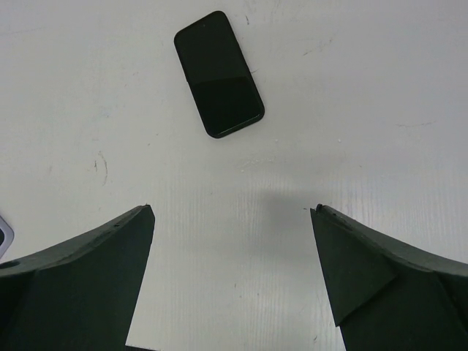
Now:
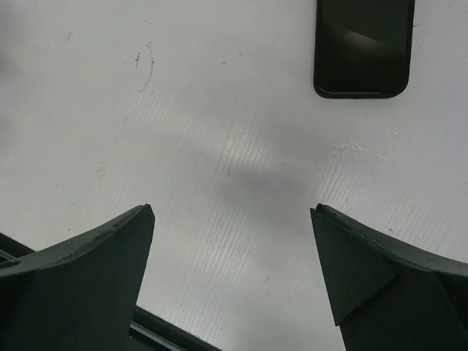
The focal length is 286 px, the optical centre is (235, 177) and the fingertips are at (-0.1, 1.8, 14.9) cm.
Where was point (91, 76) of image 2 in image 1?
[70, 188]
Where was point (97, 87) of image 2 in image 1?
[75, 194]
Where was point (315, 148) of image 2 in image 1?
[227, 174]
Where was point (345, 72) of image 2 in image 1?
[222, 116]
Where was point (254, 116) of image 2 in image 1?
[179, 169]
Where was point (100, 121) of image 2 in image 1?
[84, 216]
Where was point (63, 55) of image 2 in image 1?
[49, 182]
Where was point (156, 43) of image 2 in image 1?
[104, 150]
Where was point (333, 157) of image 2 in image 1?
[242, 174]
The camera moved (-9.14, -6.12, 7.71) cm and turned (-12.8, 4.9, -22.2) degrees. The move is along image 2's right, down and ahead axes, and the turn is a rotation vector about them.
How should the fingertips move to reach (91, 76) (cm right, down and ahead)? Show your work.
Match in image 1: (70, 188)
Lens distortion: small
With the camera's turn undone = (70, 188) rotated by (12.8, -4.9, 22.2) degrees = (50, 48)
Disparity in x = 50 - 91 = -41 px
Pixels from centre = 50 - 235 = -185 px
Depth = (focal length * move right - pixels from centre * move ahead) / disparity = (286 * (-9.14) - (-185) * 7.71) / (-41) = (-2614.04 - (-1426.35)) / (-41) = -1187.69 / (-41) = 29.0 cm
Right of the camera: about -14.7 cm
Down from the camera: about -10.4 cm
From the fingertips = (right, down, depth) - fingertips = (-14.7, -10.4, 29.0) - (-0.1, 1.8, 14.9) = (-14.6, -12.2, 14.1) cm
Would the fingertips close on that exact spot? no
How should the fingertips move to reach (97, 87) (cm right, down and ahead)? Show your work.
Match in image 1: (75, 194)
Lens distortion: small
With the camera's turn undone = (75, 194) rotated by (12.8, -4.9, 22.2) degrees = (54, 57)
Disparity in x = 54 - 97 = -43 px
Pixels from centre = 54 - 235 = -181 px
Depth = (focal length * move right - pixels from centre * move ahead) / disparity = (286 * (-9.14) - (-181) * 7.71) / (-43) = (-2614.04 - (-1395.51)) / (-43) = -1218.53 / (-43) = 28.3 cm
Right of the camera: about -13.8 cm
Down from the camera: about -9.1 cm
From the fingertips = (right, down, depth) - fingertips = (-13.8, -9.1, 28.3) - (-0.1, 1.8, 14.9) = (-13.7, -10.9, 13.4) cm
Would the fingertips close on that exact spot? no
